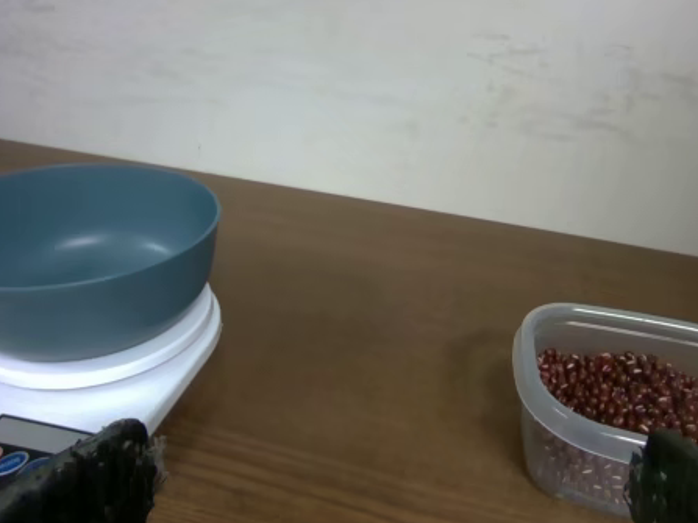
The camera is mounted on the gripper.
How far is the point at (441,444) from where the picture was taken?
0.309 meters
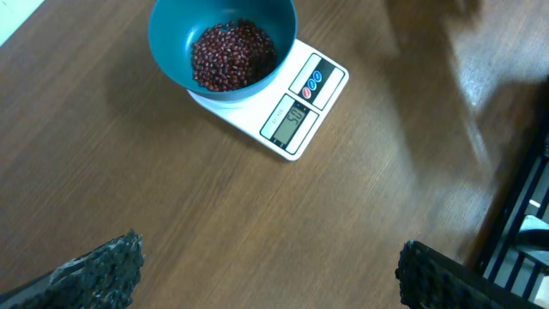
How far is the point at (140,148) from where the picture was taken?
0.391 meters
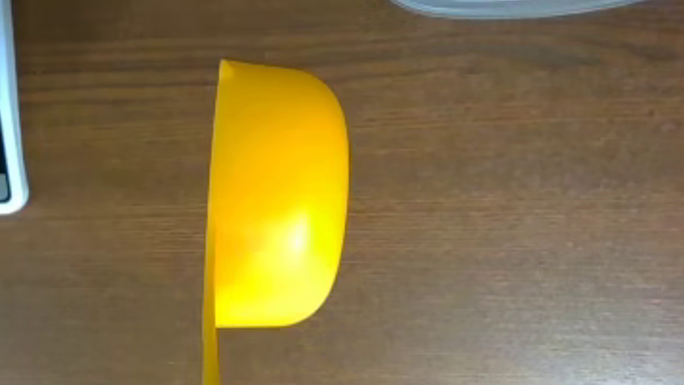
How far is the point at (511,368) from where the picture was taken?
0.357 meters
